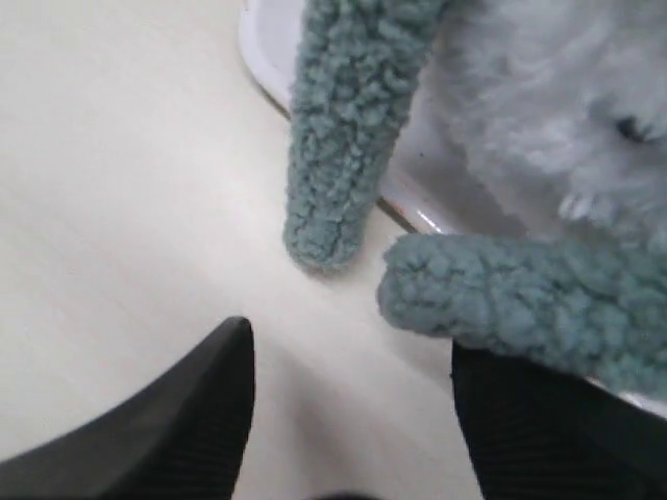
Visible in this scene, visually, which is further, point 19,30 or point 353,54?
point 19,30

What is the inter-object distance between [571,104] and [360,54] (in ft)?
0.121

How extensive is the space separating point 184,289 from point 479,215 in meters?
0.100

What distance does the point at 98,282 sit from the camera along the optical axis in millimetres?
178

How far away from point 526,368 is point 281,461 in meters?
0.098

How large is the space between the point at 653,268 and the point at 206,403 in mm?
73

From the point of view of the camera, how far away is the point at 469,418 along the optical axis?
107 millimetres

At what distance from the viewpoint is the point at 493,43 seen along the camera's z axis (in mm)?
90

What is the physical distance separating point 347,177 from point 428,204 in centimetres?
5.7

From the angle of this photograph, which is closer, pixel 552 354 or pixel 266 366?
pixel 552 354

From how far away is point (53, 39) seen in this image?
0.204 metres

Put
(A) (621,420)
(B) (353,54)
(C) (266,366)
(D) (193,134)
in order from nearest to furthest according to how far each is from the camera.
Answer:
1. (A) (621,420)
2. (B) (353,54)
3. (C) (266,366)
4. (D) (193,134)

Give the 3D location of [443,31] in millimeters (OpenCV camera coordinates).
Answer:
(21, -37, 98)

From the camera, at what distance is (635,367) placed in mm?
77

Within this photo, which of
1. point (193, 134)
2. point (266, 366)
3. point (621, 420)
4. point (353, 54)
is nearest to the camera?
point (621, 420)

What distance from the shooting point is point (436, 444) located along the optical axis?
0.503ft

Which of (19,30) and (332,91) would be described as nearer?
(332,91)

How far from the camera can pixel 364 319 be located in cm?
16.4

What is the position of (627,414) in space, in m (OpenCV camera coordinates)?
(0.040, 0.025, 0.070)

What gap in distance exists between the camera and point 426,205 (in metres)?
0.167

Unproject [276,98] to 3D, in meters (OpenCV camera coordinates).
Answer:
(-0.020, -0.047, 0.184)

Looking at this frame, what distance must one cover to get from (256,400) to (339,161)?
8.7cm

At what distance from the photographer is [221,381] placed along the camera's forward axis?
9.2cm
